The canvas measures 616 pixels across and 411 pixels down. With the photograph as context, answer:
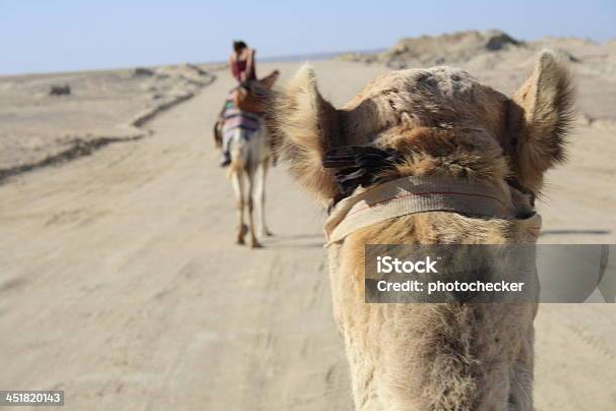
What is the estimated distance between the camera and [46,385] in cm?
515

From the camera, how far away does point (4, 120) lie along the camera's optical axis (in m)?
26.0

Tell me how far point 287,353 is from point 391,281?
4097 mm

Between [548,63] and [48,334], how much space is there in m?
5.66

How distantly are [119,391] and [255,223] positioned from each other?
17.0ft

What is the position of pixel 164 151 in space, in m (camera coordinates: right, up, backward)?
(-4.40, 1.66, -18.08)

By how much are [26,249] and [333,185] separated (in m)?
7.89

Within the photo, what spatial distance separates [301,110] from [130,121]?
24.5m

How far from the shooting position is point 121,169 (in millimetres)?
15257

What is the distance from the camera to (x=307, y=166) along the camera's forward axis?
87.7 inches

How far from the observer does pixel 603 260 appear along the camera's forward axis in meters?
2.17

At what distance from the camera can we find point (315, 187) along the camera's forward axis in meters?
2.29

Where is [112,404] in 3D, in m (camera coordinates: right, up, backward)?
(-1.61, -1.64, -4.86)

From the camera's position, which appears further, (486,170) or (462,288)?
(486,170)

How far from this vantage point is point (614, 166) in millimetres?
12409

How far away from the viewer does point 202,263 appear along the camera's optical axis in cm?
808

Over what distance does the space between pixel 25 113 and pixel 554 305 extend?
29.2 m

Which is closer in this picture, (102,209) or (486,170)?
(486,170)

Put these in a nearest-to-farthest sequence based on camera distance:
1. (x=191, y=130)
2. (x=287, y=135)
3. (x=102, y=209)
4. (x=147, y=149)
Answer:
(x=287, y=135) < (x=102, y=209) < (x=147, y=149) < (x=191, y=130)

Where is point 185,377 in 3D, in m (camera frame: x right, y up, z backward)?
(-1.08, -1.52, -5.21)

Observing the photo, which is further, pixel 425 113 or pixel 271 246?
pixel 271 246

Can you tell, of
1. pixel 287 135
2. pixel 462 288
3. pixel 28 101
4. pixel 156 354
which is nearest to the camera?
pixel 462 288

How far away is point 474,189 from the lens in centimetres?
180
